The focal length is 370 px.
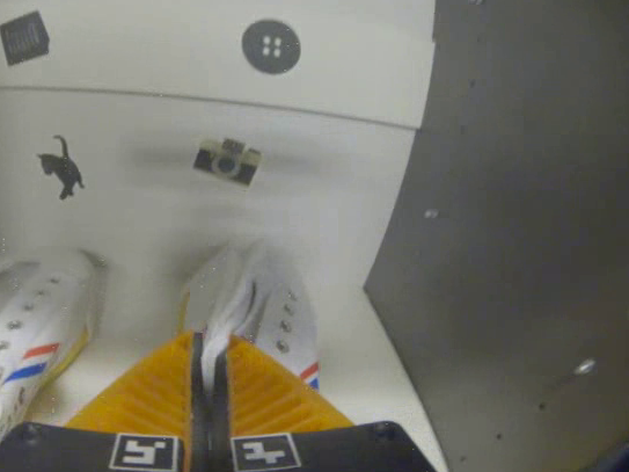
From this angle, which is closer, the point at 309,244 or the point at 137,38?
the point at 137,38

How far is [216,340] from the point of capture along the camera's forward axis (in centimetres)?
13.7

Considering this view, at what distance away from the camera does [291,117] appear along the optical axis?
24.6 cm

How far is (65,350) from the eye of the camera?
6.22 inches

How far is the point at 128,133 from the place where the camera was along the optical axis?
0.742ft

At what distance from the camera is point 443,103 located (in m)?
0.23

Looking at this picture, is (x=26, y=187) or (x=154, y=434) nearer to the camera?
(x=154, y=434)

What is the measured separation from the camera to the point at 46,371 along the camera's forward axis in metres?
0.14

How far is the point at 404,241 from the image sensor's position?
0.28 meters

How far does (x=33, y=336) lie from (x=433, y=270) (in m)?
0.24

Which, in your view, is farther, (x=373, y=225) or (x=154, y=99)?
(x=373, y=225)

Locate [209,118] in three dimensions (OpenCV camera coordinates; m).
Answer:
(-0.069, -0.091, 0.234)

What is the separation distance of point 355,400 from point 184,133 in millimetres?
231

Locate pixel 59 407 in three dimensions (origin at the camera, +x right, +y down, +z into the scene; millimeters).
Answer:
(-120, 112, 142)

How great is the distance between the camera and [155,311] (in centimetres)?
24.7

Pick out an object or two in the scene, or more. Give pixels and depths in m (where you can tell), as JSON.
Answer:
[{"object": "shelf", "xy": [190, 59], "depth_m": 0.210}, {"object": "white canvas sneaker", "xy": [260, 309]}, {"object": "cabinet floor", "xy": [122, 314], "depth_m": 0.232}]

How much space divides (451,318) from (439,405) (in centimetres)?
6.2

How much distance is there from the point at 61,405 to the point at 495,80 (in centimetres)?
31.3
